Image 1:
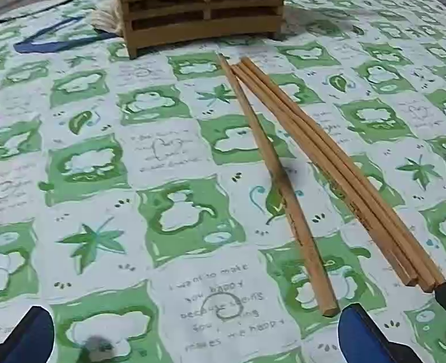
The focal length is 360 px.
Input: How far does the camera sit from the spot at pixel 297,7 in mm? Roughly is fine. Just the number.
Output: 364
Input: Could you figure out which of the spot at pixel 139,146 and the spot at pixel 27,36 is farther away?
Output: spot at pixel 27,36
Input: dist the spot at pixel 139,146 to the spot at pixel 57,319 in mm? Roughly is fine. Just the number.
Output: 104
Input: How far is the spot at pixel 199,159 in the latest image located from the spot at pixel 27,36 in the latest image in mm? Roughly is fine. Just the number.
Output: 279
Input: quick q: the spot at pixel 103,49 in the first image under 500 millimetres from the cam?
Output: yep
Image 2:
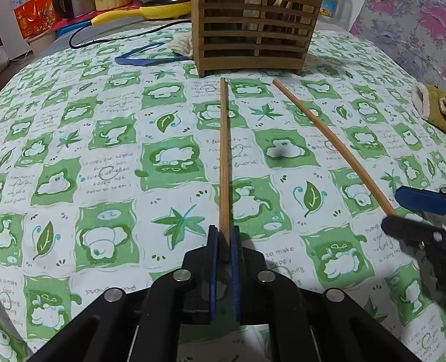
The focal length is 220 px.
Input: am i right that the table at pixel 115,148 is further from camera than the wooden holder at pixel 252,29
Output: nope
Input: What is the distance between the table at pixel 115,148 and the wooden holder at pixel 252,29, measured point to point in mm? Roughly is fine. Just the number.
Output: 188
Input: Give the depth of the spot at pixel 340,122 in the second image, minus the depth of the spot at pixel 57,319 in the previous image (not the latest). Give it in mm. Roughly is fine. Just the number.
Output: 79
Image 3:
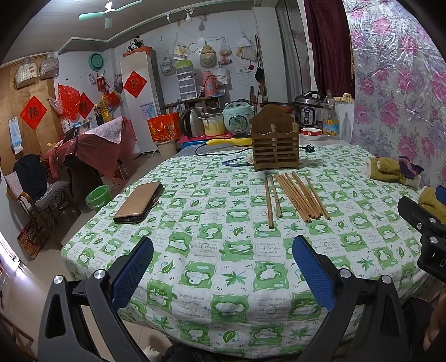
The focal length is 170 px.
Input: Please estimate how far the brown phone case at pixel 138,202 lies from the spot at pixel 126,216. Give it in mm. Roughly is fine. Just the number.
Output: 55
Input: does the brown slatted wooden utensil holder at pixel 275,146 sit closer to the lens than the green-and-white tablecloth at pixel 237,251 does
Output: nope
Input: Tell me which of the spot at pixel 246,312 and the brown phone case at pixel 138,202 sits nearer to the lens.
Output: spot at pixel 246,312
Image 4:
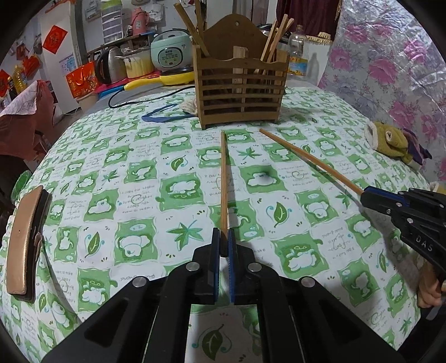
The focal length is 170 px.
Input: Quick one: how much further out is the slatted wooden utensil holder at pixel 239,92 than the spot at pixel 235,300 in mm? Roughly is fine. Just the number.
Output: 165
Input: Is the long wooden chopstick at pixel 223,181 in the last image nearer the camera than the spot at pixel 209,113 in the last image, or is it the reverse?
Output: long wooden chopstick at pixel 223,181 in the last image
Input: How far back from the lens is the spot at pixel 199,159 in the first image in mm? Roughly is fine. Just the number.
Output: 188
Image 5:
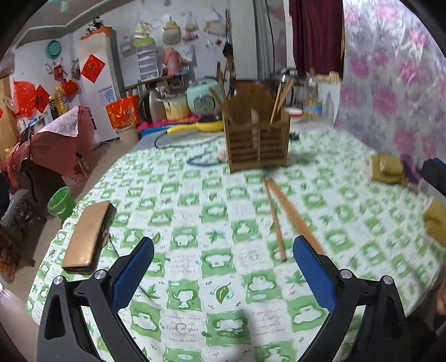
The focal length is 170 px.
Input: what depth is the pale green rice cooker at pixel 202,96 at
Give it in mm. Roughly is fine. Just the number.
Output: 832
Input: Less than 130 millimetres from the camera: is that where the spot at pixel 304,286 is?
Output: nope
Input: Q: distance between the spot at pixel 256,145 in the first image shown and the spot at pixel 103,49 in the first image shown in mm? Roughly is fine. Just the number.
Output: 176
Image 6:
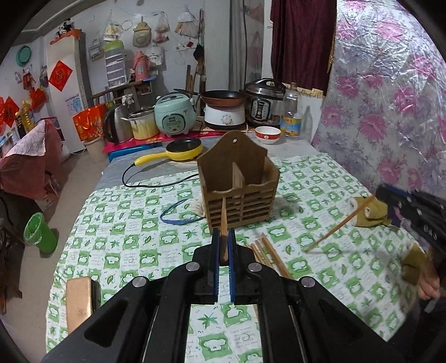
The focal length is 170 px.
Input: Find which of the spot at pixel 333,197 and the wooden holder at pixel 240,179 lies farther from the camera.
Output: spot at pixel 333,197
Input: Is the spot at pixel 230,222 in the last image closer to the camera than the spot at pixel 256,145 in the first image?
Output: nope
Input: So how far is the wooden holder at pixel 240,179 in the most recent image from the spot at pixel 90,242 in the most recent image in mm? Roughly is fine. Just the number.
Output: 393
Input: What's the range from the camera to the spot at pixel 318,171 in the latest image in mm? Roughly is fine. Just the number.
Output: 536
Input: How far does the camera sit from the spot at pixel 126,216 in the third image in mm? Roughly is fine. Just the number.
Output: 322
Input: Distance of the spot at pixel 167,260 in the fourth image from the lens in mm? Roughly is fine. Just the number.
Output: 125
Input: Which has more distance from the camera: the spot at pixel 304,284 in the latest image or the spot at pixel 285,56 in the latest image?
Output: spot at pixel 285,56 in the latest image
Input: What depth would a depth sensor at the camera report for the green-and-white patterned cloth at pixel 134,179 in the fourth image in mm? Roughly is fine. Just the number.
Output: 183
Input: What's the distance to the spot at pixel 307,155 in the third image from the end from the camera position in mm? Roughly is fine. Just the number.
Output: 202
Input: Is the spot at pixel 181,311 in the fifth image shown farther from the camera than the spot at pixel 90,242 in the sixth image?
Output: nope
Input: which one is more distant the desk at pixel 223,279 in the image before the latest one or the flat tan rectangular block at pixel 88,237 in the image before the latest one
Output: flat tan rectangular block
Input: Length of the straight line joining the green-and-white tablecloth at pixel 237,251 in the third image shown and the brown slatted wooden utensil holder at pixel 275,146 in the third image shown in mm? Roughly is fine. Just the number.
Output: 340
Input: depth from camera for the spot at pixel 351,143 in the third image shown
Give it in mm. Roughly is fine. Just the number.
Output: 769
